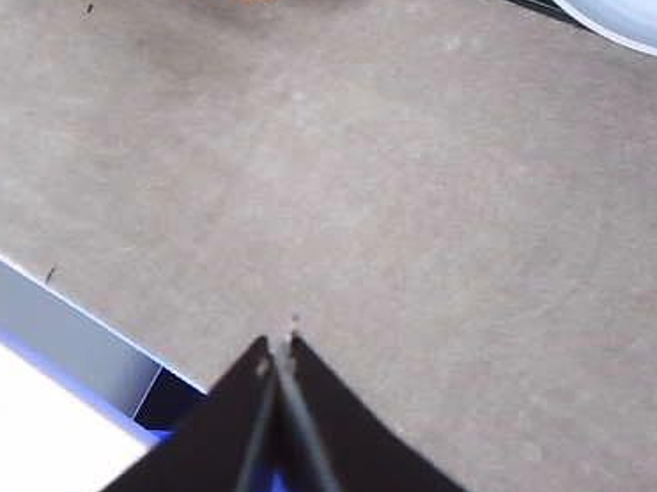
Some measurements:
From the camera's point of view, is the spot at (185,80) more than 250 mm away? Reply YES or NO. YES.
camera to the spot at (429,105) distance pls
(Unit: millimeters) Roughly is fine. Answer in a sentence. I'd say 397 mm.
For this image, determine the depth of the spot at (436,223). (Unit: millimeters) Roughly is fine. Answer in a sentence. The spot at (436,223) sits about 388 mm away.
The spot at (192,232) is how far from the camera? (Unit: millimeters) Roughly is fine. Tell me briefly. Approximately 423 mm.
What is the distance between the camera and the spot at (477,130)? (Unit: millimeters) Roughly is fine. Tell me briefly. Roughly 389 mm.
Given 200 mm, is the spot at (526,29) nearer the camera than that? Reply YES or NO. NO.
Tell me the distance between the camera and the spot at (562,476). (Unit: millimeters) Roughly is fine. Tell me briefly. Approximately 359 mm.
